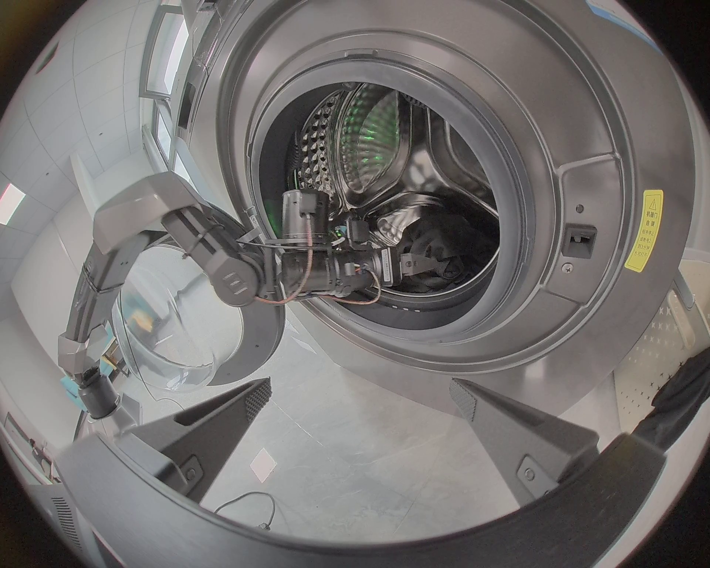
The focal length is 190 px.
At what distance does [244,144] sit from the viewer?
181 mm

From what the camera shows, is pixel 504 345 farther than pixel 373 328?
No

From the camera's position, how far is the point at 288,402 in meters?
0.573

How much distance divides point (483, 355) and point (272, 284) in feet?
0.830

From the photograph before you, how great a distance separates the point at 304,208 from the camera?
19.1 centimetres

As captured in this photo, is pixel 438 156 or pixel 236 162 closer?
pixel 236 162

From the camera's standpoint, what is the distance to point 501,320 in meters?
0.150

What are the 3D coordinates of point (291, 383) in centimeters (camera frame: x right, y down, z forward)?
(-23.2, 36.9, 63.5)

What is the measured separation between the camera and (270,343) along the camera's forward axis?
38.7 centimetres

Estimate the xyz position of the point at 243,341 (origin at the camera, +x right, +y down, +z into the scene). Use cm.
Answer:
(-23.7, 12.5, 36.2)

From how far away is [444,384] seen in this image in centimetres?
28.3

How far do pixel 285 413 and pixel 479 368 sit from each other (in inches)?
23.95

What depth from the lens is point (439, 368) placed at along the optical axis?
25.8 centimetres

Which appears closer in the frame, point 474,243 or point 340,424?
point 474,243

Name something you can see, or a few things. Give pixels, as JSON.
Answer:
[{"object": "cream perforated basket", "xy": [651, 362]}]

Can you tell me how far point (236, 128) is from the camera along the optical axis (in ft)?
0.547

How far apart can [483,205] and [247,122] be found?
41.3cm

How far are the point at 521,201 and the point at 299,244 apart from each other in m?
0.197
